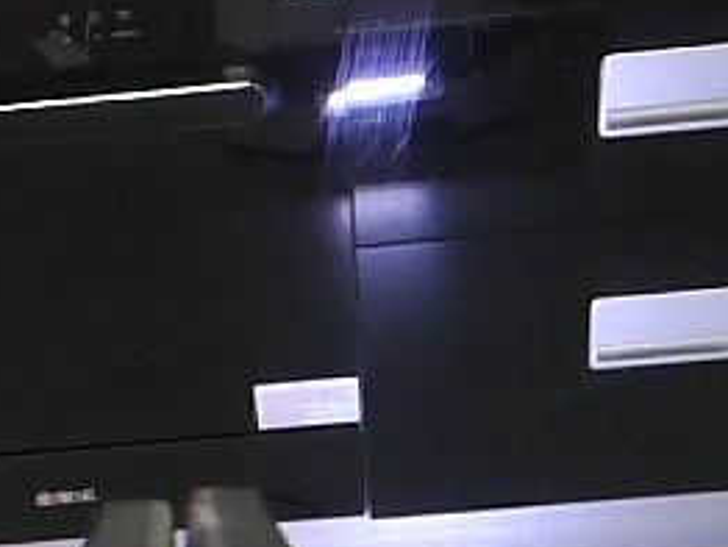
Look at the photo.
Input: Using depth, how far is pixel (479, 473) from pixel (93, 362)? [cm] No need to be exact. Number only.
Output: 39
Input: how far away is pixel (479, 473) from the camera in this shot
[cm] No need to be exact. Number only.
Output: 137
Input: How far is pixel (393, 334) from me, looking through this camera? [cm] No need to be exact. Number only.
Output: 128
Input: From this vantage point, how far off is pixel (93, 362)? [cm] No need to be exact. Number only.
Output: 125
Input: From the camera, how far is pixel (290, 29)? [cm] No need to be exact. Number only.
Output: 111
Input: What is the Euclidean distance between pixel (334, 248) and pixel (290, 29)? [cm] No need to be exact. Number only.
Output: 21
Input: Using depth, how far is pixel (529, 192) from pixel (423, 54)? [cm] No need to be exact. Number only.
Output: 17
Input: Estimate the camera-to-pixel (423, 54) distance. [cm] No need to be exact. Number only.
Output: 114
